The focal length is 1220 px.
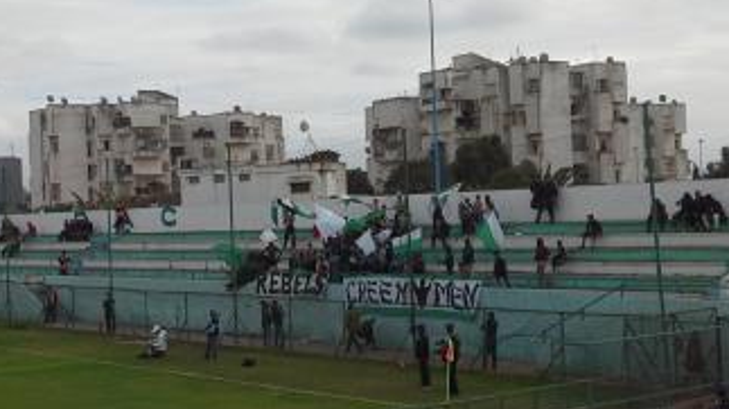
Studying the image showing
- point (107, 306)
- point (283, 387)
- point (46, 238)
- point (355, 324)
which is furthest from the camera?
point (46, 238)

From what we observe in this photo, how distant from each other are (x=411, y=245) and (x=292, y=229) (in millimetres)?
10175

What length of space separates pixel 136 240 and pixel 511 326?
92.4 feet

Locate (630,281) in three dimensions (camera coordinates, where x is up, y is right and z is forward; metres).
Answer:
(-2.22, 7.67, 36.10)

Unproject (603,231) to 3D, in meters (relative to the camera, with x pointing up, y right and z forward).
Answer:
(-0.89, 7.87, 41.14)

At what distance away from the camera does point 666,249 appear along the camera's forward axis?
3793 centimetres

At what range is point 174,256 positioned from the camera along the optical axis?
54575 millimetres

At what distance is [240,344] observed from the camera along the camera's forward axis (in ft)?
135

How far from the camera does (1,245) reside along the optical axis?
66665 mm

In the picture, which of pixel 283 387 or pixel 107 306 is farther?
pixel 107 306

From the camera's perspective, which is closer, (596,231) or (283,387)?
(283,387)

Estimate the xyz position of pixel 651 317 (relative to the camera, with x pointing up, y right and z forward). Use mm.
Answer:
(-2585, 6547, 28666)

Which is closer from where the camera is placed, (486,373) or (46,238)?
(486,373)

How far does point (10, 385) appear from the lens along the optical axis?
33233 mm

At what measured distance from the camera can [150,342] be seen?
38.3m

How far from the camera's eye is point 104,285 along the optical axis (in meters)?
49.0

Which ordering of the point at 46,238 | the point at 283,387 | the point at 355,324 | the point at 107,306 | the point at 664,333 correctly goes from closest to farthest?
the point at 664,333 < the point at 283,387 < the point at 355,324 < the point at 107,306 < the point at 46,238

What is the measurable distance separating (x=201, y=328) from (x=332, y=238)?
5816 mm

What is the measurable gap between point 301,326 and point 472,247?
685cm

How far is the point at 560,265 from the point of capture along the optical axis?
1559 inches

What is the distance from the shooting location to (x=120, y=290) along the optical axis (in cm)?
4687

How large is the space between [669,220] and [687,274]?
417 centimetres

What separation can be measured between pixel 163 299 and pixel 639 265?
17.8m
